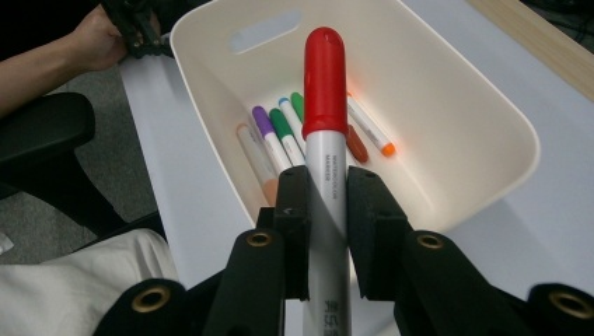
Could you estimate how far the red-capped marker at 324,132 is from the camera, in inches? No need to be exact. 4 inches
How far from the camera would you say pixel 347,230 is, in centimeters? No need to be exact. 9 centimeters
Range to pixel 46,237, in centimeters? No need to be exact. 109 centimeters
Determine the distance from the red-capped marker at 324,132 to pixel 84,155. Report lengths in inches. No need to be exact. 56 inches
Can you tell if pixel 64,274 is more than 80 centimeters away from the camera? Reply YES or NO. NO
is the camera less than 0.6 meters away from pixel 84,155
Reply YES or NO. NO
